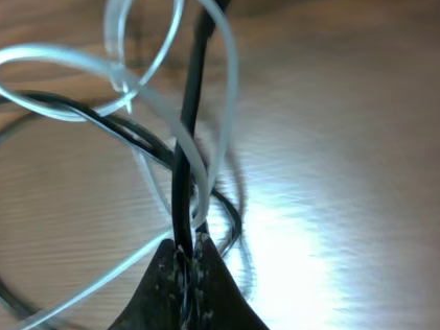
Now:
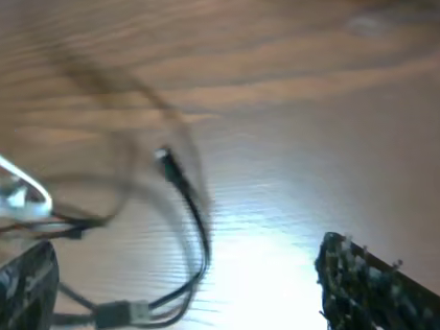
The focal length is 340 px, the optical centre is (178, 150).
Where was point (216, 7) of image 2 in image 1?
out of view
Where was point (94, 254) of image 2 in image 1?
[72, 276]
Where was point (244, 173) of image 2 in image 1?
[273, 149]
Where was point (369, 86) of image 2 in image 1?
out of view
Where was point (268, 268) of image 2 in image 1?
[315, 274]
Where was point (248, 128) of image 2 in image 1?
[275, 81]
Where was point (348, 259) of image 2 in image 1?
on the gripper
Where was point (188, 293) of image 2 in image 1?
hidden
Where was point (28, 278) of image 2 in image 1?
on the gripper
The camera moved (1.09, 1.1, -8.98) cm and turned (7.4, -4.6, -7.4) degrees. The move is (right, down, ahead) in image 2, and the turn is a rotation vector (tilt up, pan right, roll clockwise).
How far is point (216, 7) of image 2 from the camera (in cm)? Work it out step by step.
Same point in image 1: out of view, so can't triangulate
Depth by eye ≈ 24.9 cm
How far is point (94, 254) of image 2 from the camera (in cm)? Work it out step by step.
Same point in image 1: (72, 276)
Lens distortion: small
Corrected for the turn = (72, 276) rotated by (-7.4, 4.6, 7.4) degrees = (78, 311)
Parallax in y = 311 − 254 = 57 px
Pixels from centre = 311 − 150 = 161 px
Depth = (focal length × move down − pixels from centre × move ahead) / parallax = (340 × 1.1 − 161 × (-8.98)) / 57 = (374 − (-1445.78)) / 57 = 1819.78 / 57 = 31.9 cm
